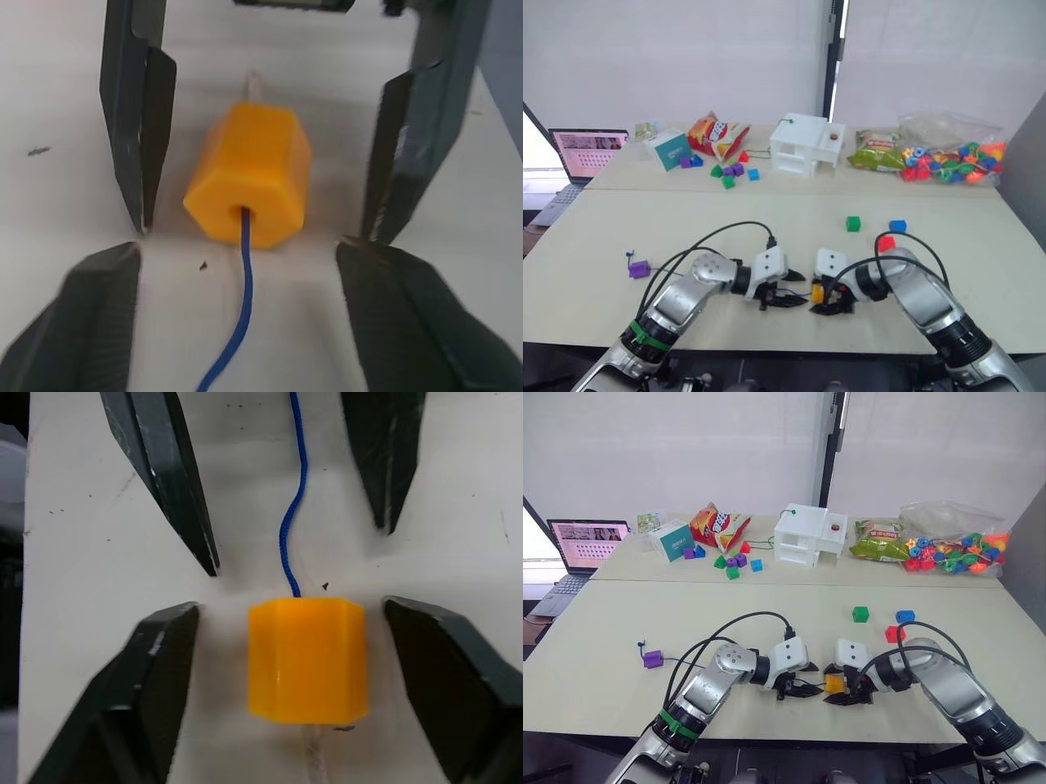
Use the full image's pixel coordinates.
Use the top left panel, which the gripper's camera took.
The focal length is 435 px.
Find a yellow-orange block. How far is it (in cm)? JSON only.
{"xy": [249, 176], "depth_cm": 10.2}
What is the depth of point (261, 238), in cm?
11.7
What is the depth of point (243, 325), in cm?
10.8
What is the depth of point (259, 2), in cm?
12.1
